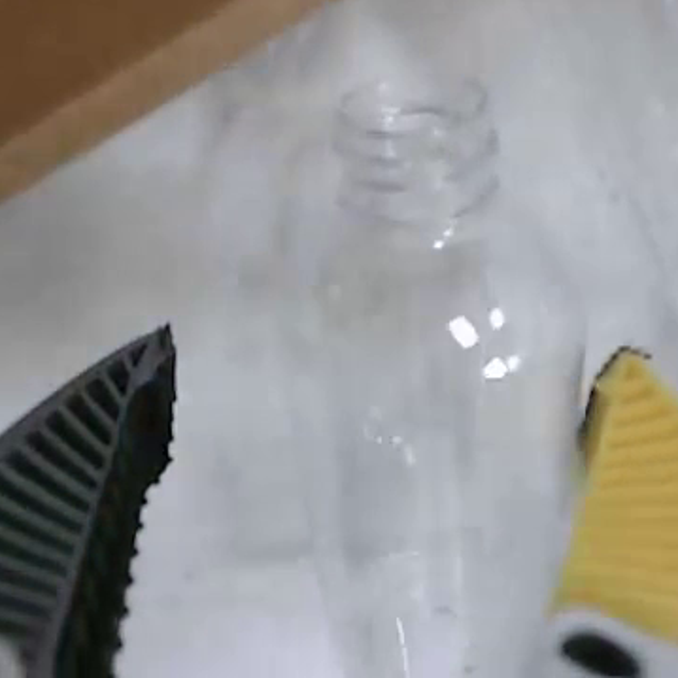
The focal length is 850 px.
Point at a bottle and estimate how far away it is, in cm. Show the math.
Location: (437, 405)
Endpoints: (306, 373), (578, 387)
Size in pixels = sqrt((578 - 306)**2 + (387 - 373)**2) = 272 px
Actual size ~ 4.8 cm
Depth = focal length * actual size / size in pixels = 850 * 4.8 / 272 = 15.0 cm
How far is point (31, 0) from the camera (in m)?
0.105
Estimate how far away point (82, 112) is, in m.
0.066
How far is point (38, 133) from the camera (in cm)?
6.7
